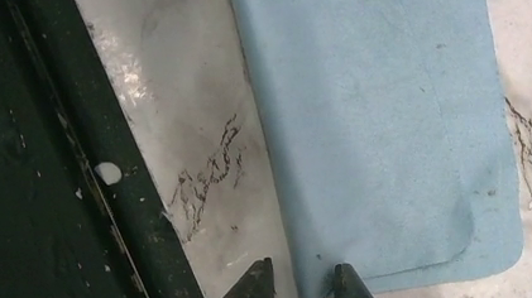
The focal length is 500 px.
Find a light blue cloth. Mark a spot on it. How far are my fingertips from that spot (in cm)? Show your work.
Where the fingertips would meet: at (307, 277), depth ≈ 14.9 cm
Light blue cloth: at (362, 5), depth ≈ 15.4 cm
Ahead = object depth - fingertip depth = 15.4 - 14.9 = 0.5 cm
Right of the fingertips ≈ 1.7 cm
Down from the fingertips ≈ -8.4 cm
Total distance = sqrt(ahead^2 + right^2 + down^2) = sqrt(0.5^2 + 1.7^2 + (-8.4)^2) = 8.6 cm
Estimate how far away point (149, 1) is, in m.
0.154
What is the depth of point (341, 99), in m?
0.154
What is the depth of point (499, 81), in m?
0.154
